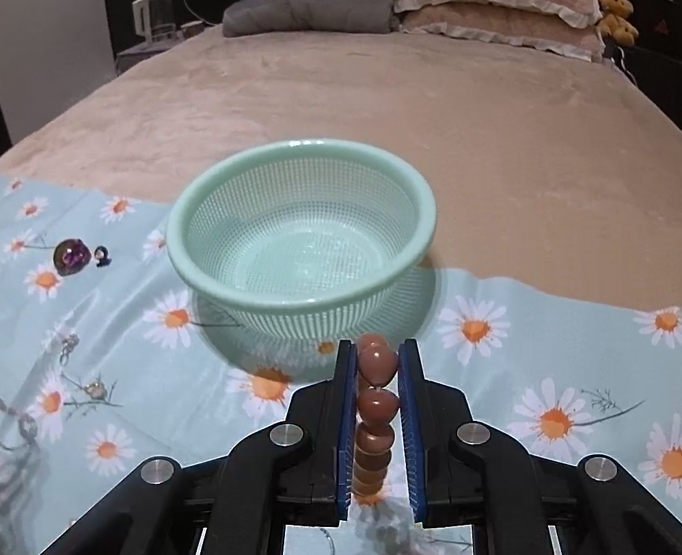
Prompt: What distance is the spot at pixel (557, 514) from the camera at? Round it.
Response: 6 cm

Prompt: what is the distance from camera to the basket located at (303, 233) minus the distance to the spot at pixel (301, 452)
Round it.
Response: 33 cm

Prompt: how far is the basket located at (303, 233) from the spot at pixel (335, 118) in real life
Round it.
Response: 29 cm

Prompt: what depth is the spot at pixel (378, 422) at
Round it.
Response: 11 cm

